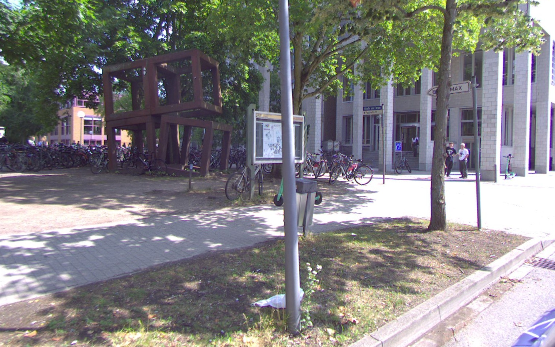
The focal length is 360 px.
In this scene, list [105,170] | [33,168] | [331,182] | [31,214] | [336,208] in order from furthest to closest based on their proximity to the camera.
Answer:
[33,168] > [105,170] > [331,182] > [336,208] > [31,214]

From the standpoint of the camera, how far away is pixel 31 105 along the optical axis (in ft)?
57.2

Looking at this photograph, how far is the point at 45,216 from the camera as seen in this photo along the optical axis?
20.3 ft

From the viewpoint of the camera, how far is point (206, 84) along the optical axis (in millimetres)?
20219

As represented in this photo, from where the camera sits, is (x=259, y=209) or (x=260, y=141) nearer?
(x=259, y=209)

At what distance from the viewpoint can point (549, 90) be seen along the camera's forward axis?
84.2 feet

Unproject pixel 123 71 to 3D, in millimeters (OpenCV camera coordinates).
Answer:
(-6527, -4170, 14748)

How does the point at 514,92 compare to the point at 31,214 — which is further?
the point at 514,92

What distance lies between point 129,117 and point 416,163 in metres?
20.6

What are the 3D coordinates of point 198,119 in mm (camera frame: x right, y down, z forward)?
(-4849, -3201, 21861)

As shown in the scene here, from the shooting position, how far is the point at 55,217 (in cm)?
617

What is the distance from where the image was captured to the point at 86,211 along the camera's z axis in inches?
269

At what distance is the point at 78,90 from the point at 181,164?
6.82 m

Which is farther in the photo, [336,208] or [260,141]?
[260,141]

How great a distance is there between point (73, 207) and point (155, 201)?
1.71 m

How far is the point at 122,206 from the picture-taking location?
7455 mm

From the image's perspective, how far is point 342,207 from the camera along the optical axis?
337 inches

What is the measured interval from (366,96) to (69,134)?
62.0 meters

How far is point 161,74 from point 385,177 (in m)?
11.3

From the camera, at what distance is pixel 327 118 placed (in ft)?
130

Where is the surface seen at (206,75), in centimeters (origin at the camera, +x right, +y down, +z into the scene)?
(-354, -472, 1776)

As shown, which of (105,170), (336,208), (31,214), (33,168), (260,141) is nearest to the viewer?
(31,214)

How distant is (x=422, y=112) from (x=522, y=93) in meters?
5.63
